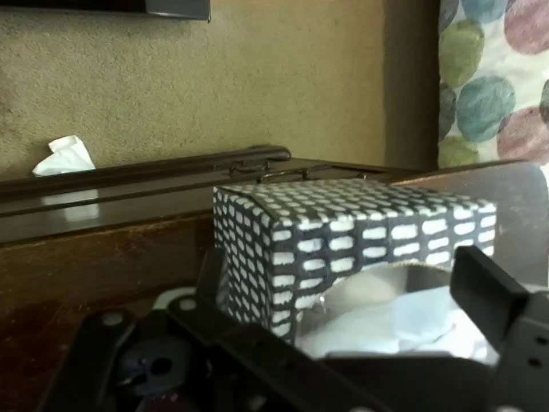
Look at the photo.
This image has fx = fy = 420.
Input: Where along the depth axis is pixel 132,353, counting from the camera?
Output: 103 millimetres
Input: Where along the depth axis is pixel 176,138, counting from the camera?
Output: 1026 millimetres
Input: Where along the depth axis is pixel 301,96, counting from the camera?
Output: 1095 millimetres
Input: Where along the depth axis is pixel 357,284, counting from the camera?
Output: 182 millimetres
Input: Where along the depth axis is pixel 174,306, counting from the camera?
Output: 112 millimetres
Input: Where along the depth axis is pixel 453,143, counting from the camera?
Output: 993 millimetres
